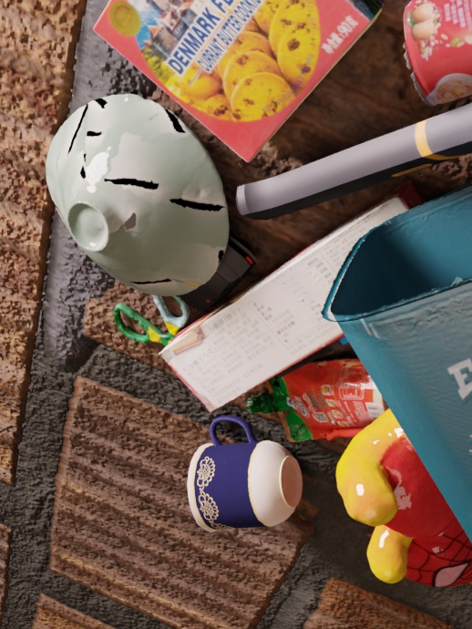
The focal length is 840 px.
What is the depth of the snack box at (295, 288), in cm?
68.4
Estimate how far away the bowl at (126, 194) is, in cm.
65.2
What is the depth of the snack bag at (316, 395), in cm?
75.4
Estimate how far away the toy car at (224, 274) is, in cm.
70.4
